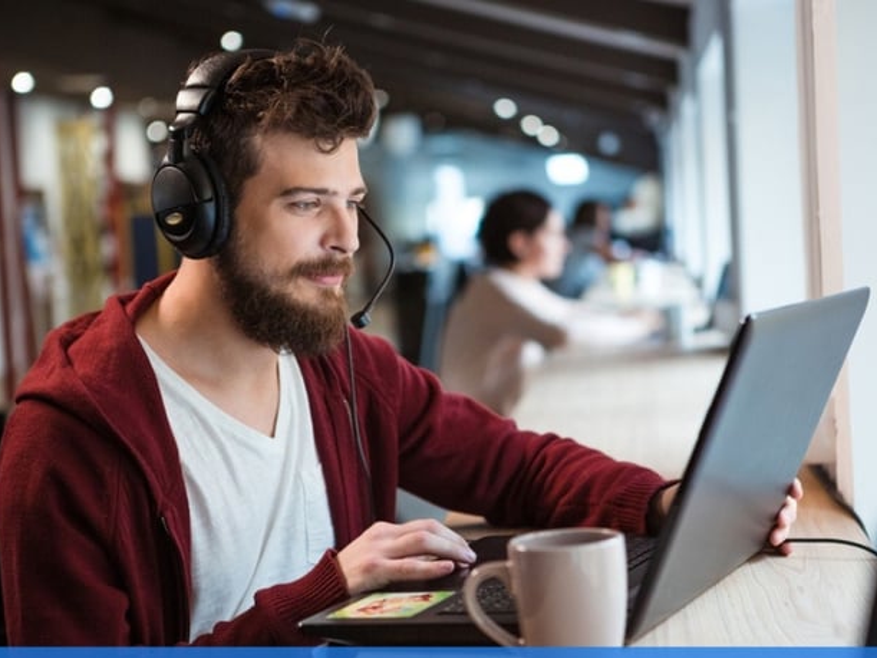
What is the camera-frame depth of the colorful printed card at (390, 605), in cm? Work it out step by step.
Edges: (327, 617), (454, 592)
Real size across the line of sight ≈ 11.8 cm
Size in the image = √((454 - 327)² + (617 - 592)²) = 129 px
Focal length ≈ 1360 px
Depth = focal length × real size / size in the image = 1360 × 11.8 / 129 = 124.4 cm
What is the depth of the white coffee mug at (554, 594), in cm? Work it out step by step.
Edges: (462, 589), (628, 589)
Real size across the line of sight ≈ 11.6 cm
Size in the image = 628 - 462 = 166 px
Depth = focal length × real size / size in the image = 1360 × 11.6 / 166 = 95.0 cm
